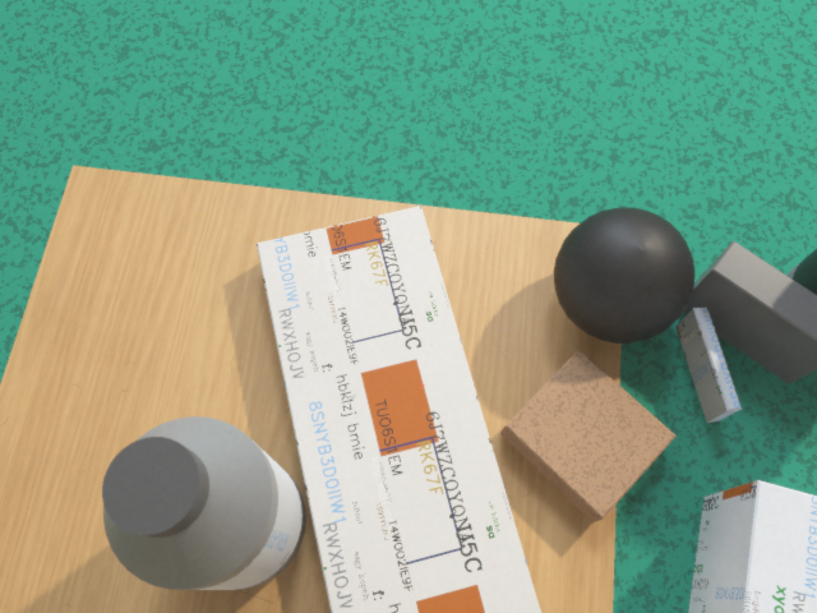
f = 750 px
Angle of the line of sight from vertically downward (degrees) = 21°
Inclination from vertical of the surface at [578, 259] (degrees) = 38°
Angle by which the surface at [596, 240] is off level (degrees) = 37°
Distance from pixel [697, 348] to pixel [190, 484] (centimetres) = 25.6 cm
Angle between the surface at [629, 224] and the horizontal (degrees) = 25°
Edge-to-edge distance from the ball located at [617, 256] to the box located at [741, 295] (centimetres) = 0.4 cm
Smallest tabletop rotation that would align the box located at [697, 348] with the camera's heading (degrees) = 10°
